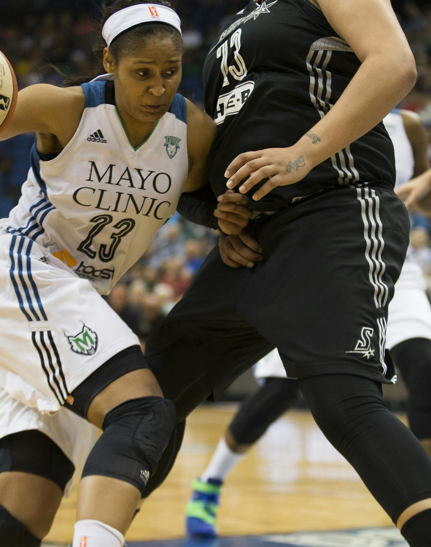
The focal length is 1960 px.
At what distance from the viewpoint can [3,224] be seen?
18.8ft

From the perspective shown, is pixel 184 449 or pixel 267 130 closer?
pixel 267 130

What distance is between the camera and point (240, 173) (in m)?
4.85

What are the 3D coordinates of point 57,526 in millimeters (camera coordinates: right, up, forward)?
(-717, -1154, 8915)

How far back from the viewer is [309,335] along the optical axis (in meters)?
4.89

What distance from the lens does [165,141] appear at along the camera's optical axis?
552 centimetres

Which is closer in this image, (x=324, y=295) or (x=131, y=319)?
(x=324, y=295)

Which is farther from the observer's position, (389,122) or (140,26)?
(389,122)

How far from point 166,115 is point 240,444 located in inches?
146

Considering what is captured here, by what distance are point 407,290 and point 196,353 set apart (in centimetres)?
305

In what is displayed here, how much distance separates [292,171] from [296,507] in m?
5.55

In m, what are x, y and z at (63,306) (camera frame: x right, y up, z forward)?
(-0.40, -0.09, 5.10)

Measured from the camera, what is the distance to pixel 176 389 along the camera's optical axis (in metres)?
5.78

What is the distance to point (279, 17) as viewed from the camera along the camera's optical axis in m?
5.32

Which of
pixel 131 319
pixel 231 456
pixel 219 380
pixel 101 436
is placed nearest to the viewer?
pixel 101 436

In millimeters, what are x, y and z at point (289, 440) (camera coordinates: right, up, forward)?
(663, -1485, 17449)

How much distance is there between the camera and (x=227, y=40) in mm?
5645

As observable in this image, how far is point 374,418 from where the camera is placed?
4723 mm

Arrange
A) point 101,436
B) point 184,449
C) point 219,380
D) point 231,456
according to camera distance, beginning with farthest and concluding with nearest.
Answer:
point 184,449 > point 231,456 > point 219,380 > point 101,436

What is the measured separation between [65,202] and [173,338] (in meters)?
0.65

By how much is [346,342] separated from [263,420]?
4284 millimetres

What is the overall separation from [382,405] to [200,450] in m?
10.4

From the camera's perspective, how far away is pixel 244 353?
5919 mm
